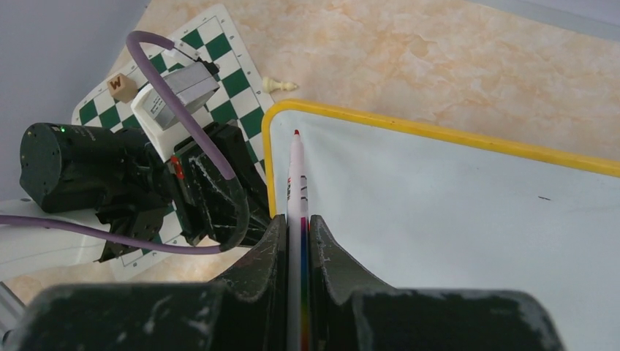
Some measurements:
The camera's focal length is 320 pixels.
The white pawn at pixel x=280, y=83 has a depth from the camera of 17.8 inches.
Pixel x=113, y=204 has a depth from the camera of 11.4 inches.
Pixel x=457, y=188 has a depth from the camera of 7.5 inches.
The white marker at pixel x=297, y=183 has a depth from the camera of 6.1 inches.
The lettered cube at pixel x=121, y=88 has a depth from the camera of 19.5 inches.
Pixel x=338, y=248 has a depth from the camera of 3.9 inches.
